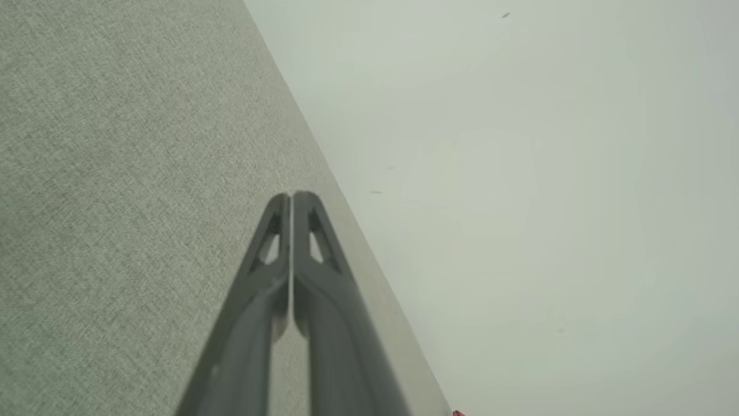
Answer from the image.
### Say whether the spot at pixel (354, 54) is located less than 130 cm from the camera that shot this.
yep

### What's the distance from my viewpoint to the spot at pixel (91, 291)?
about 16.9 cm

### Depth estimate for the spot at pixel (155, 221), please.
about 21.2 cm

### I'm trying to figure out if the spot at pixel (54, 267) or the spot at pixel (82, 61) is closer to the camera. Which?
the spot at pixel (54, 267)

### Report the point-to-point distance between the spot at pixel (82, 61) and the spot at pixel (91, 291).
about 11.1 cm

